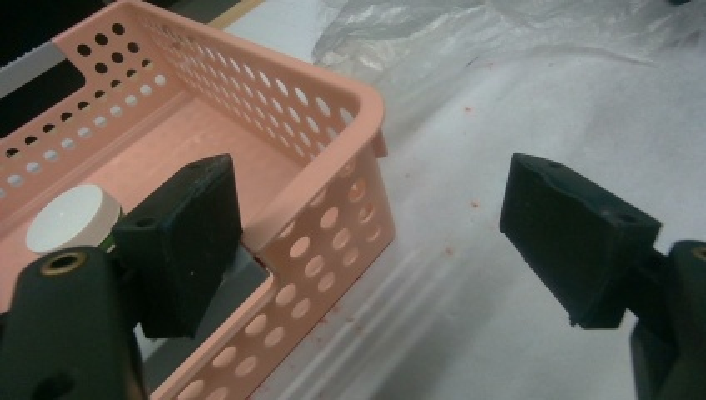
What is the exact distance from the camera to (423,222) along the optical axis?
0.603 ft

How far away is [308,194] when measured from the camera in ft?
0.34

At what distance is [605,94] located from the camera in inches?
7.88

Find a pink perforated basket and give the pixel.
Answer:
(333, 125)

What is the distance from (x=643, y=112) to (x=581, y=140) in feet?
0.12

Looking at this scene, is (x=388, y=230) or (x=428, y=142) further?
(x=428, y=142)

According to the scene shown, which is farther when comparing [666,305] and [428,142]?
[428,142]

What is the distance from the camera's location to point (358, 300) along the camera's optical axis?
0.17 metres

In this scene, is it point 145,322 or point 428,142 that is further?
point 428,142

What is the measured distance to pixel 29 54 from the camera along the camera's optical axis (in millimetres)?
257

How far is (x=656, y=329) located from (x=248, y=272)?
0.08m

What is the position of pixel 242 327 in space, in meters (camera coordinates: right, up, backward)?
(-0.038, -0.043, -0.123)

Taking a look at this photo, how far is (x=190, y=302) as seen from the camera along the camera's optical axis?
0.07 m

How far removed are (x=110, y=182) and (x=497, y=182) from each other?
28.1 centimetres

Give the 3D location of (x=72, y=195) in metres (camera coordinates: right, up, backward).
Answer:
(-0.144, 0.003, -0.184)

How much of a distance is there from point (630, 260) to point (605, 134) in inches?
5.73

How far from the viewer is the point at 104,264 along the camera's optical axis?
6.6 centimetres

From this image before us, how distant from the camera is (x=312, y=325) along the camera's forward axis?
16.4 centimetres
